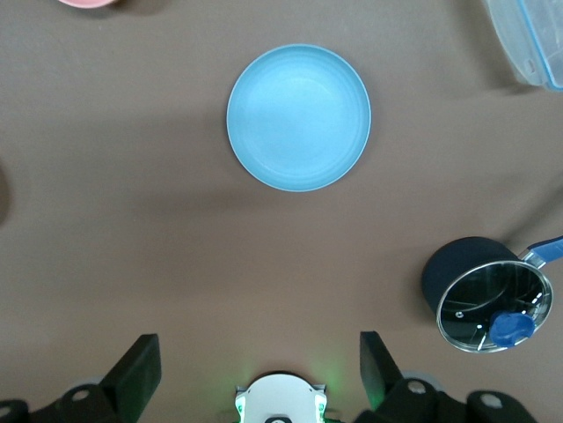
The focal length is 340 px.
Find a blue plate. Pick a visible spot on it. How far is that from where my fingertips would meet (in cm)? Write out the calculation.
Where the fingertips would meet: at (261, 337), depth ≈ 16.4 cm
Blue plate: at (300, 114), depth ≈ 48.5 cm
Forward = object depth - fingertip depth = 48.5 - 16.4 = 32.1 cm
Right of the fingertips ≈ 3.5 cm
Down from the fingertips ≈ -20.0 cm
Straight-line distance = √(forward² + right² + down²) = √(32.1² + 3.5² + (-20.0)²) = 38.0 cm
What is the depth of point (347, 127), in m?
0.489
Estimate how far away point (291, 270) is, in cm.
58.3
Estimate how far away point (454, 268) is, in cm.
51.7
